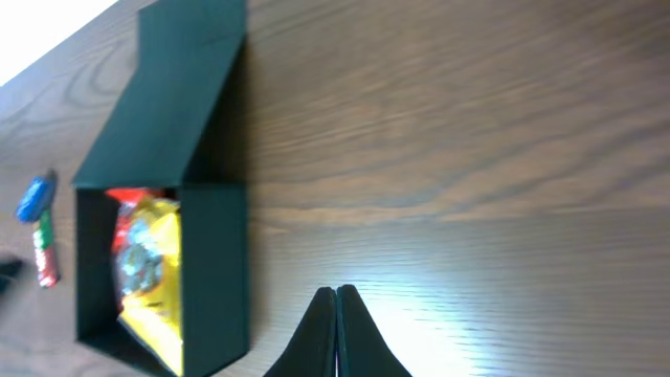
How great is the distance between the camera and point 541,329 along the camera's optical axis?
0.735 feet

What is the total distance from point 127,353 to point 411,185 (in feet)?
1.11

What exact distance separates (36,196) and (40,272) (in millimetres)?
156

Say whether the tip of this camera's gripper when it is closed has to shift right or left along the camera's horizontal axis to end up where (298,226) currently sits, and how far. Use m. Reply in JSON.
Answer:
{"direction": "left", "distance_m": 0.031}

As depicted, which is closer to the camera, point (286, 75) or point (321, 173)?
point (321, 173)

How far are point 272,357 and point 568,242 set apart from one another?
11.08 inches

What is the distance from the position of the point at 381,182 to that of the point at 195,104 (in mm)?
200

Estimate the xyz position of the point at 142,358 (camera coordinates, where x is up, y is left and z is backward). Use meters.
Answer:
(-0.174, 0.192, -0.341)

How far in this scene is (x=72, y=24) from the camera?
55.7 cm

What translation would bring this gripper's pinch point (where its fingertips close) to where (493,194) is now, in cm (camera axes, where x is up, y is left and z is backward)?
(3.0, -11.4, -14.4)

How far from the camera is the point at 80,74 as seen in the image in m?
0.55

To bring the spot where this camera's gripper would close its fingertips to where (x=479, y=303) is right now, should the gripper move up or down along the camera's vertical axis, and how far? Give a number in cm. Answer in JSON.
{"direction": "down", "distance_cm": 4.9}

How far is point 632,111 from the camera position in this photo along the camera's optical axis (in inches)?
7.89

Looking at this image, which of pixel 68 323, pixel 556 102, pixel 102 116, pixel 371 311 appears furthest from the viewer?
pixel 68 323

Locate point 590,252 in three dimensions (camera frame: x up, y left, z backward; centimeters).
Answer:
(-4.1, -16.2, -21.1)

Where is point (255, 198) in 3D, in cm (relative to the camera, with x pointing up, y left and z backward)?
(-1.2, 7.9, -35.3)

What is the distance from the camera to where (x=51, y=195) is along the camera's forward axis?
0.59 metres

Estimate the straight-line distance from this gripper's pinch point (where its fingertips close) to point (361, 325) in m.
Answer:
0.03

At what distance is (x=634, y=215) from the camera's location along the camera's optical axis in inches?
7.89

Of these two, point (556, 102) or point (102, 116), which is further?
point (102, 116)

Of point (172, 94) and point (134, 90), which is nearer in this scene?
point (172, 94)

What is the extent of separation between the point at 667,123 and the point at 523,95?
0.249 ft

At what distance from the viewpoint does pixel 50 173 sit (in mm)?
600

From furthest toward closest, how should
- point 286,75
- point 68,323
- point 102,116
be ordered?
1. point 68,323
2. point 102,116
3. point 286,75

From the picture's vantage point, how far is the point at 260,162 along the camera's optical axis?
1.146 feet

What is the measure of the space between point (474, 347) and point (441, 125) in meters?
0.17

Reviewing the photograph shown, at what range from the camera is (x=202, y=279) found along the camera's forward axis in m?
0.31
